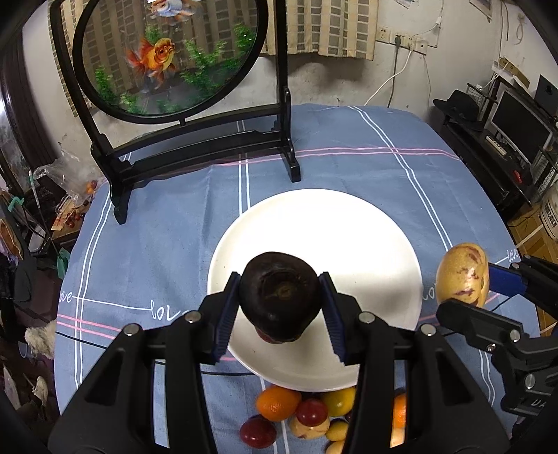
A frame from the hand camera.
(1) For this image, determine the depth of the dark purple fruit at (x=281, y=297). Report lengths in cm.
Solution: around 10.0 centimetres
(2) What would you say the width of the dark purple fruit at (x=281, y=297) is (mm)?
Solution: around 44 millimetres
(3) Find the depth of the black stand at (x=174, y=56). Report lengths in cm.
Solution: around 20.8 centimetres
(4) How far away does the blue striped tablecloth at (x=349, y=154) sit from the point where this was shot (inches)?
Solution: around 15.0 inches
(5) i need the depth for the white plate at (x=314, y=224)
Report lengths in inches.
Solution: around 11.6 inches
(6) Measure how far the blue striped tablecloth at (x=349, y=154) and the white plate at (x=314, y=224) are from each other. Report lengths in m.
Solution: around 0.181 metres
